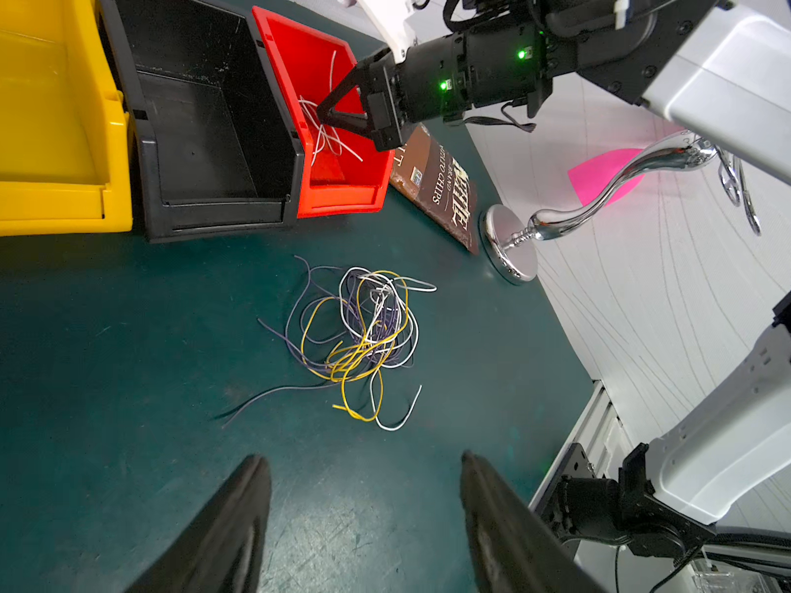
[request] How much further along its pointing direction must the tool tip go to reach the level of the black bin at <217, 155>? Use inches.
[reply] About 10.7 in, forward only.
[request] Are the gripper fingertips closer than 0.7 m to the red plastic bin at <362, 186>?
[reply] yes
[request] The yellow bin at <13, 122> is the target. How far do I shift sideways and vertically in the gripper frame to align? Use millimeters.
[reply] It's 241 mm left and 79 mm up.
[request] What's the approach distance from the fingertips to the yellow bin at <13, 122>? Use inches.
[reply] The yellow bin at <13, 122> is 7.4 in ahead.
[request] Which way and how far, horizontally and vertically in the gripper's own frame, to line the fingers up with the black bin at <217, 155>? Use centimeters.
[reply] You'd move 14.0 cm left and 4.9 cm up.
